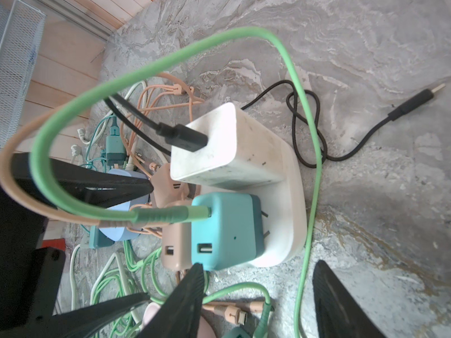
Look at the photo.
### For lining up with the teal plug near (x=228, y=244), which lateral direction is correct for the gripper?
left

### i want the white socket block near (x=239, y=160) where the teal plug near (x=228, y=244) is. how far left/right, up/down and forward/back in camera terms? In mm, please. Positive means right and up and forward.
-7, -42, +12

